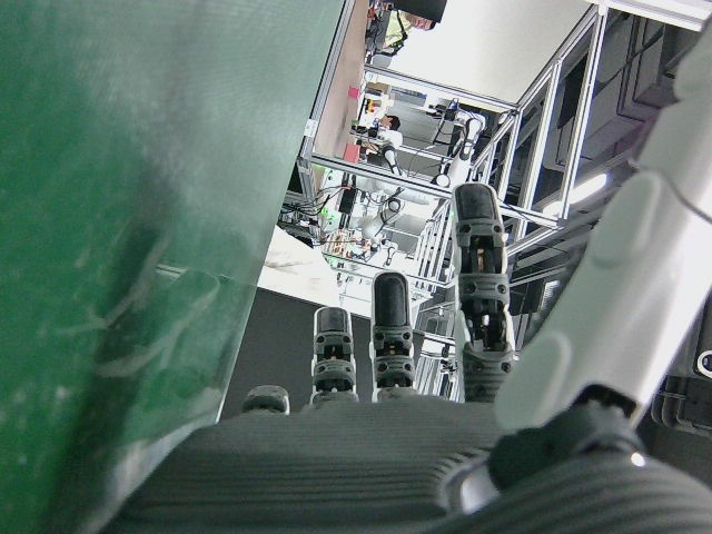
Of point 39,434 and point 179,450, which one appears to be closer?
point 39,434

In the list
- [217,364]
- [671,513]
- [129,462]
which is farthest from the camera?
[217,364]

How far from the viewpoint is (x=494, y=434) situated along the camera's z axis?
8.8 centimetres

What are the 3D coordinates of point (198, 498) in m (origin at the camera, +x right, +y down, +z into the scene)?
(-0.024, 0.034, 0.076)

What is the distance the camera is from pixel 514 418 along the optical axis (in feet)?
0.240

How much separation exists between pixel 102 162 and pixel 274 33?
0.087 m

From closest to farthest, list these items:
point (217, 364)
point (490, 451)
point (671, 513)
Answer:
point (671, 513) → point (490, 451) → point (217, 364)

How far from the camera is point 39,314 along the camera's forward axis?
6.1 centimetres

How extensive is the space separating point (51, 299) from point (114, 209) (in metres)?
0.016

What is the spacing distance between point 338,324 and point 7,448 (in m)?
0.184

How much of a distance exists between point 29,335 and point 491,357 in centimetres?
14.6

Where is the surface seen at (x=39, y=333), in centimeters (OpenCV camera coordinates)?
(-3.9, 0.8, 6.3)

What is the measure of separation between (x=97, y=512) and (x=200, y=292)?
5.4 centimetres

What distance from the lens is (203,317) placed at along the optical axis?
14.2 centimetres

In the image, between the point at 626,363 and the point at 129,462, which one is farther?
the point at 129,462

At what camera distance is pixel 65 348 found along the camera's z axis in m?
0.070

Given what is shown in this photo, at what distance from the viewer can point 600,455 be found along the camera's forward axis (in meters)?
0.061

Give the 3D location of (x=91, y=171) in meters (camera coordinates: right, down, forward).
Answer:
(-0.032, -0.012, 0.062)

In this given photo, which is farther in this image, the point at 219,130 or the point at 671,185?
the point at 219,130

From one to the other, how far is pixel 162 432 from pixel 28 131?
0.327 feet

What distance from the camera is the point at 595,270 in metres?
0.069

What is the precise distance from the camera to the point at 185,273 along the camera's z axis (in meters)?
0.115

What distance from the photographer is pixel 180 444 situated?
92 millimetres
